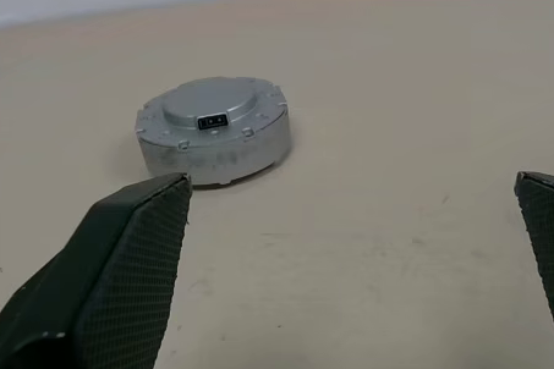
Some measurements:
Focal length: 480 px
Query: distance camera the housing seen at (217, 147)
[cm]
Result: 23.6
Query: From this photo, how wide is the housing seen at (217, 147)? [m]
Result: 0.078
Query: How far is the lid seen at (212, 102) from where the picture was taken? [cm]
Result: 25.4
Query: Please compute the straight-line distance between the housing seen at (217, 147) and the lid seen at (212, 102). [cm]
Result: 3.0
